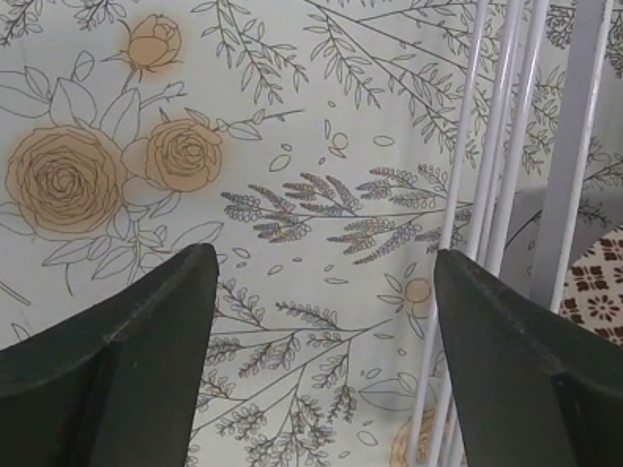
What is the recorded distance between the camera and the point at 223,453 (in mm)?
251

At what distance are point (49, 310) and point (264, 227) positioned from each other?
0.082 metres

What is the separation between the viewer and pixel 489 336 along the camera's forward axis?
0.102 m

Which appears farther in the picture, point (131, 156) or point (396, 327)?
point (396, 327)

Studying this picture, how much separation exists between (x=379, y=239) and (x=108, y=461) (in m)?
0.167

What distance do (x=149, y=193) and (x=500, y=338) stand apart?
0.511ft

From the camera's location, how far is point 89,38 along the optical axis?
0.206 meters

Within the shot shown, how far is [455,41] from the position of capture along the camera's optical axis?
0.736ft

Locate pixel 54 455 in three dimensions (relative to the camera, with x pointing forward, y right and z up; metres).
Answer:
(0.067, -0.027, -0.023)

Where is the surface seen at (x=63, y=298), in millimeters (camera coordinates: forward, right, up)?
(226, -89, -23)

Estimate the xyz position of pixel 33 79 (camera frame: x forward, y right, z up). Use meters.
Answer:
(0.206, -0.093, 0.052)

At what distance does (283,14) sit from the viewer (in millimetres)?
213

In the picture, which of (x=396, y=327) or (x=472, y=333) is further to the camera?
(x=396, y=327)

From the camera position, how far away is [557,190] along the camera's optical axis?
125 millimetres

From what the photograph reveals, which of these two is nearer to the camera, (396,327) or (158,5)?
(158,5)

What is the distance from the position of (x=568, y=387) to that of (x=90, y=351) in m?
0.060

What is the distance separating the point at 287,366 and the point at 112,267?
76 millimetres

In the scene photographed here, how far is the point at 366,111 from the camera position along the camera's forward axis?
0.226 m

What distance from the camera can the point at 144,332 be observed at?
3.80 inches

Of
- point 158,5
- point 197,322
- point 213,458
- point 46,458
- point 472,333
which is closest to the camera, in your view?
point 46,458

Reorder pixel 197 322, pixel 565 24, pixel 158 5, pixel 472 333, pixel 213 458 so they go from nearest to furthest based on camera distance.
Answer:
pixel 472 333
pixel 197 322
pixel 158 5
pixel 565 24
pixel 213 458

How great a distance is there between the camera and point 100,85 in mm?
210

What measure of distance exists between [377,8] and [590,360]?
6.60 inches
